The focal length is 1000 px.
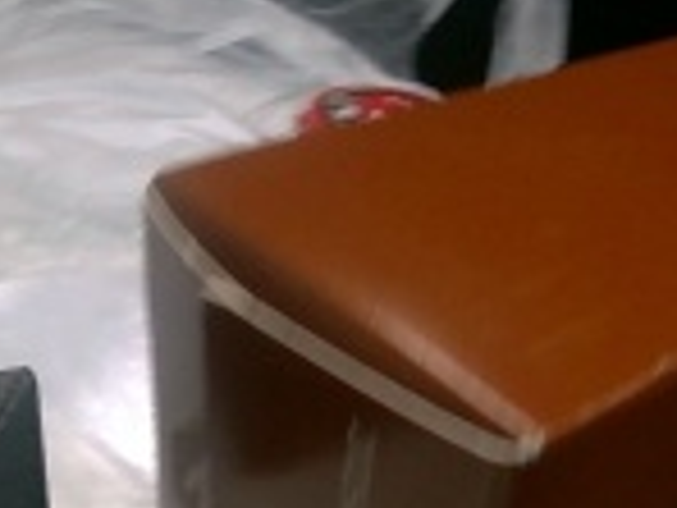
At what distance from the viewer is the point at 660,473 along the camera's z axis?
0.285 feet

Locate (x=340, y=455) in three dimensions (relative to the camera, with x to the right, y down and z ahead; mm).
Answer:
(0, 17, 82)

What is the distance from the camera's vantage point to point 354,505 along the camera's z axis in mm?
83

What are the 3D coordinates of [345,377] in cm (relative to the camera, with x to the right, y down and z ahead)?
(0.1, 1.0, 8.0)

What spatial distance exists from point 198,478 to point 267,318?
24 mm

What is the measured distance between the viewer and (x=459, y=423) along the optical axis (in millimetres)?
73

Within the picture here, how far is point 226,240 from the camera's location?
0.091 meters

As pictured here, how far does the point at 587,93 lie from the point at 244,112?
0.900 ft

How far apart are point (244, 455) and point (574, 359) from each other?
0.032 m

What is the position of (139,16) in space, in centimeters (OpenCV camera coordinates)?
(-7.2, -8.4, 36.8)

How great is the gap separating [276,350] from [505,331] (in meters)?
0.019

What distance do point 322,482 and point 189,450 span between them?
20mm

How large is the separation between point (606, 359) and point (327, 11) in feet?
1.120

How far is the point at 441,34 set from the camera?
433 millimetres

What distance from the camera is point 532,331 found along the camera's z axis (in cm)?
8.1

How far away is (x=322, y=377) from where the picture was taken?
82 millimetres

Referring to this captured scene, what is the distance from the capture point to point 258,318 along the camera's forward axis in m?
0.086

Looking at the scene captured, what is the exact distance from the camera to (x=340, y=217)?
0.095 m
